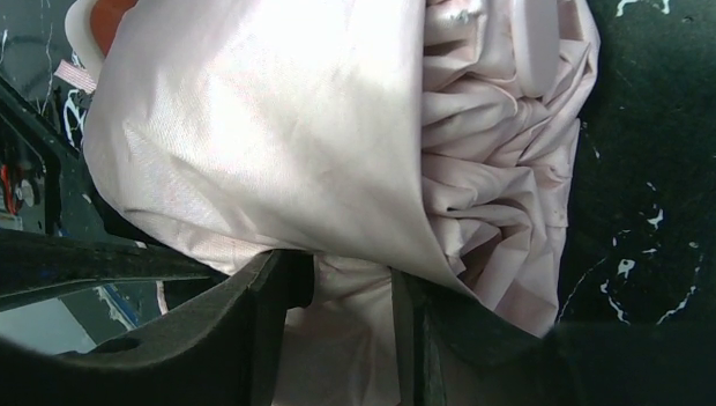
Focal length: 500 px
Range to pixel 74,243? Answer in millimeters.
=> Pixel 74,243 sits about 114 millimeters away.
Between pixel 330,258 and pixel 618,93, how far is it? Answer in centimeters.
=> roughly 7.7 centimeters
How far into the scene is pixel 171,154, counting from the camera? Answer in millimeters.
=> Its depth is about 106 millimeters.
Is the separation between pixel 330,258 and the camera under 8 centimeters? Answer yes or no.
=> no
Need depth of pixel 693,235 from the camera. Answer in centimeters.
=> Roughly 10.5 centimeters from the viewpoint.
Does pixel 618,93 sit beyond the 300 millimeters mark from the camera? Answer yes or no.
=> no
